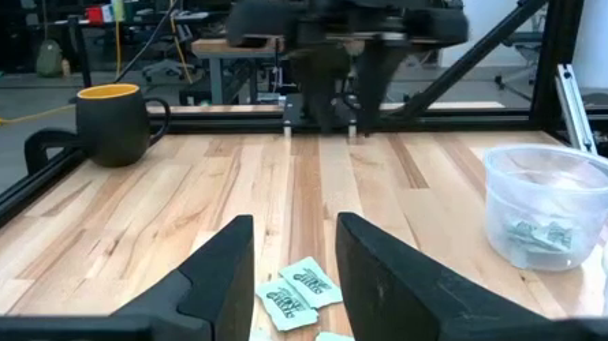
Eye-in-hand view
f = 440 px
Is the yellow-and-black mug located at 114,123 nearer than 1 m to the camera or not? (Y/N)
Y

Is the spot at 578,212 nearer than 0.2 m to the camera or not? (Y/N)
N

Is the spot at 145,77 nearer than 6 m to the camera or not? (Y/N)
Y

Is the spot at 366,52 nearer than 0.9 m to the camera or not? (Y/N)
Y

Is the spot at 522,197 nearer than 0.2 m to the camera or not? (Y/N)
N

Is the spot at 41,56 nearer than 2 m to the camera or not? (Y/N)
N

